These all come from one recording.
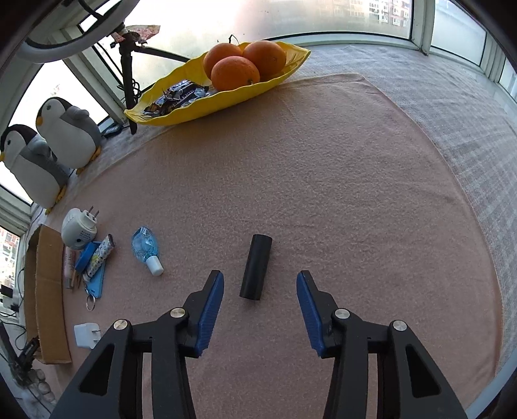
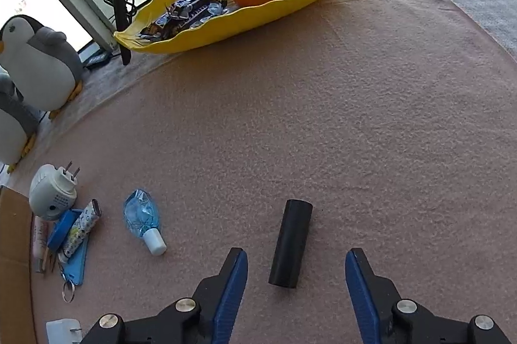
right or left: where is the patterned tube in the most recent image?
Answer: Left
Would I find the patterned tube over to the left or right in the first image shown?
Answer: Left
